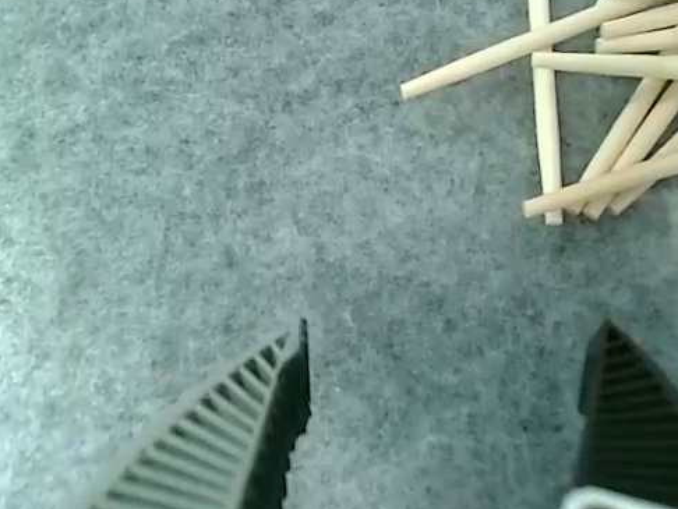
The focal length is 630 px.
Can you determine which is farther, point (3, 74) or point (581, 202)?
point (3, 74)

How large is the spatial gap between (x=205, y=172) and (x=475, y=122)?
0.068 metres

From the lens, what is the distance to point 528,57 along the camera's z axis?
0.496ft

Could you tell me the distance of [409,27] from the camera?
0.522 ft

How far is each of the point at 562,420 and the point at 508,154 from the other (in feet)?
0.198

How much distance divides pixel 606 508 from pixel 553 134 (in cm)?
8.9

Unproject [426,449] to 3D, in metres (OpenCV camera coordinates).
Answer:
(0.019, 0.042, 0.138)

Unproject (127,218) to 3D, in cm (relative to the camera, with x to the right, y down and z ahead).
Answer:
(-5.3, -0.9, 16.1)

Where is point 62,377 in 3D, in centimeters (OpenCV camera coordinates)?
(-6.5, 2.9, 15.5)

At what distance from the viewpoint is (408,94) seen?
0.154m

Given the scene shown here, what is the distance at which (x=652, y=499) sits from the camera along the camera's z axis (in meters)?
0.081

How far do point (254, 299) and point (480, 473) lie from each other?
0.063 m

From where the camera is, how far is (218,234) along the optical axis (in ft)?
0.511

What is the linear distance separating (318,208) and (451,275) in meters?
0.036

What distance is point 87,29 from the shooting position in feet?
0.575

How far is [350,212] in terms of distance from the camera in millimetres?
151

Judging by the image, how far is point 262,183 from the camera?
0.157m

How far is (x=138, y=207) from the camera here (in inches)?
6.32
